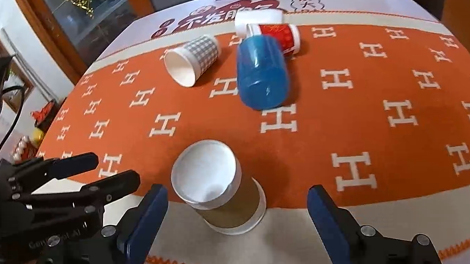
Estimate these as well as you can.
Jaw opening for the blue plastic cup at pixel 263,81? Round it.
7 centimeters

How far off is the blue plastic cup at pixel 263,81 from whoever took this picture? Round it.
25 centimeters

